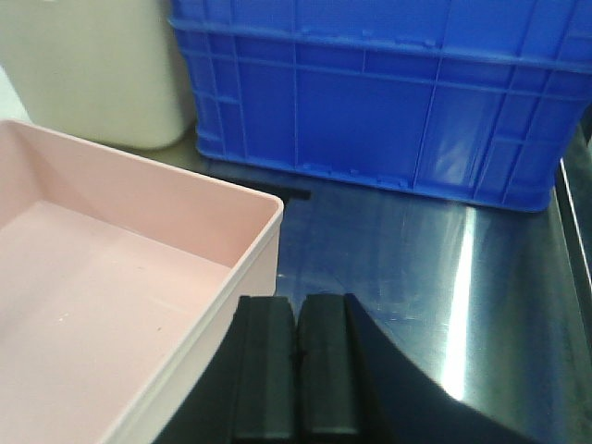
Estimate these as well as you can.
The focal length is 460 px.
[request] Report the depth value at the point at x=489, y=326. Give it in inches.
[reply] Relative to the camera, the point at x=489, y=326 sits at a depth of 15.1 inches.
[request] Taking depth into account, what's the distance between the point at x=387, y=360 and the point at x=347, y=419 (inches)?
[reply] In the real scene, the point at x=387, y=360 and the point at x=347, y=419 are separated by 0.6 inches, point to point.
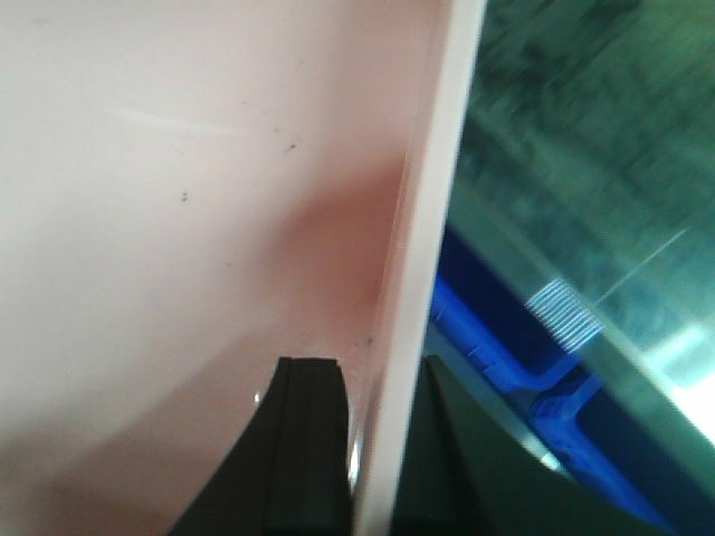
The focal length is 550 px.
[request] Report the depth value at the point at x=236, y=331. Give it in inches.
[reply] Relative to the camera, the point at x=236, y=331 sits at a depth of 6.8 inches.
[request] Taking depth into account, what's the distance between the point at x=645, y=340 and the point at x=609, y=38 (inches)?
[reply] In the real scene, the point at x=645, y=340 and the point at x=609, y=38 are separated by 6.9 inches, point to point.
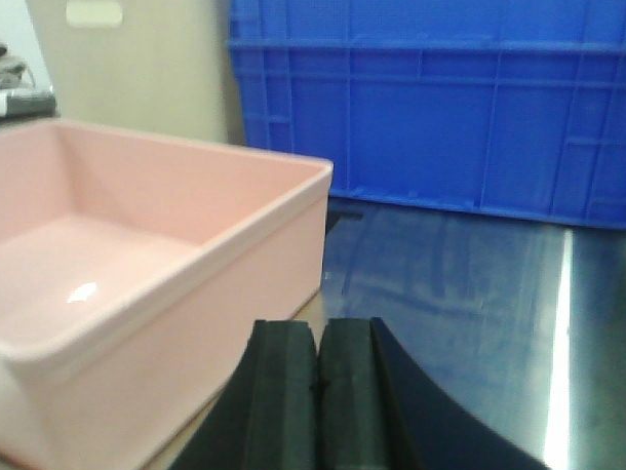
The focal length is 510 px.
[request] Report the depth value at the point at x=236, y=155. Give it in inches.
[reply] Relative to the camera, the point at x=236, y=155 sits at a depth of 16.0 inches.
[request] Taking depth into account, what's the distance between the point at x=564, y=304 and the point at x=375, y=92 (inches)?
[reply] In the real scene, the point at x=564, y=304 and the point at x=375, y=92 are separated by 10.2 inches, point to point.
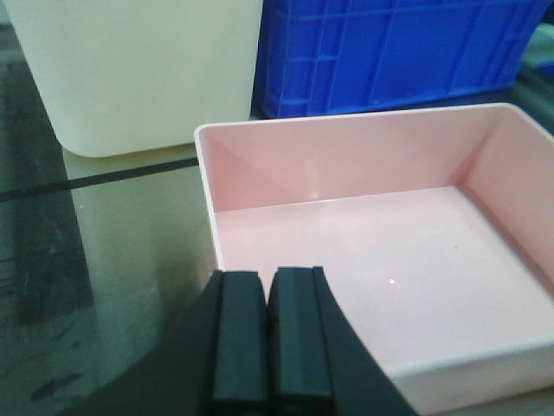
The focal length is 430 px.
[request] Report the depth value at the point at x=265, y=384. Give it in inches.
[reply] Relative to the camera, the point at x=265, y=384 sits at a depth of 3.0 inches.
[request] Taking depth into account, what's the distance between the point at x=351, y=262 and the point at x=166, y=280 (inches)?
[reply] In the real scene, the point at x=351, y=262 and the point at x=166, y=280 are separated by 6.4 inches, point to point.
